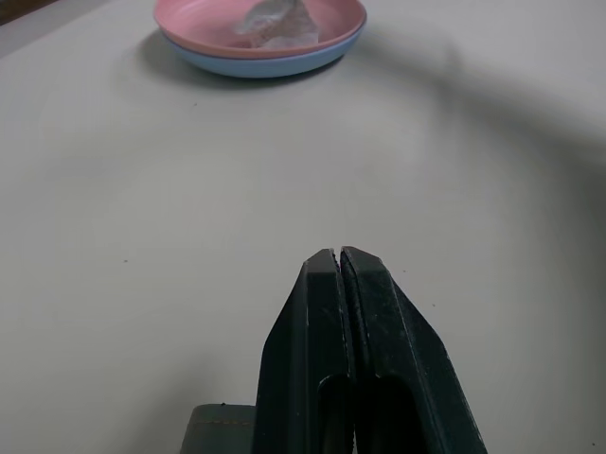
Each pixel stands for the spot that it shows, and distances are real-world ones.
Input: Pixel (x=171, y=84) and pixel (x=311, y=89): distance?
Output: 0.116m
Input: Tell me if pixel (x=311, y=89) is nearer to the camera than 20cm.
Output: no
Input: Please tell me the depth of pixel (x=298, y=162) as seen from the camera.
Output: 0.238m
